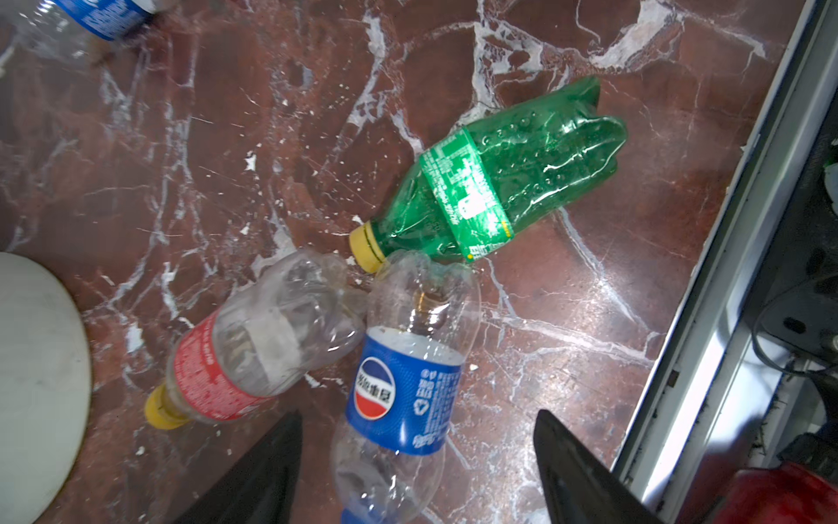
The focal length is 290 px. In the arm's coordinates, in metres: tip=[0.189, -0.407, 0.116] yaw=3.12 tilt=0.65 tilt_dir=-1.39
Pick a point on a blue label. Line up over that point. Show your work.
Blue label: pixel (403, 395)
Where the gripper would land: (429, 392)
Gap right in the image ≈ -0.012 m
Gap up in the image ≈ 0.000 m
Image right, in the arm's axes = (cos(yaw), sin(yaw)) = (cos(3.12), sin(3.12)) = (-1.000, 0.022)
Image up, in the arm's axes = (-sin(yaw), cos(yaw)) = (-0.022, -1.000)
Move = gap right × image right + gap up × image up = -0.012 × (-1.000, 0.022) + 0.000 × (-0.022, -1.000) = (0.012, 0.000) m
New position = tip + move = (0.189, -0.407) + (0.012, 0.000) = (0.201, -0.407) m
Length of the move = √(0.012² + 0.000²) = 0.012 m
Already lined up (within 0.02 m)? 0.012 < 0.02, so yes
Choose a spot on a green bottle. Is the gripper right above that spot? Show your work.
Green bottle: pixel (530, 157)
Where the gripper would land: (429, 392)
Gap right in the image ≈ 0.056 m
Gap up in the image ≈ 0.112 m
Image right, in the arm's axes = (cos(yaw), sin(yaw)) = (cos(3.12), sin(3.12)) = (-1.000, 0.022)
Image up, in the arm's axes = (-sin(yaw), cos(yaw)) = (-0.022, -1.000)
Move = gap right × image right + gap up × image up = 0.056 × (-1.000, 0.022) + 0.112 × (-0.022, -1.000) = (-0.058, -0.111) m
New position = tip + move = (0.189, -0.407) + (-0.058, -0.111) = (0.131, -0.518) m
Length of the move = √((-0.058)² + (-0.111)²) = 0.125 m
Lined up (within 0.02 m)? 0.125 ≥ 0.02, so no
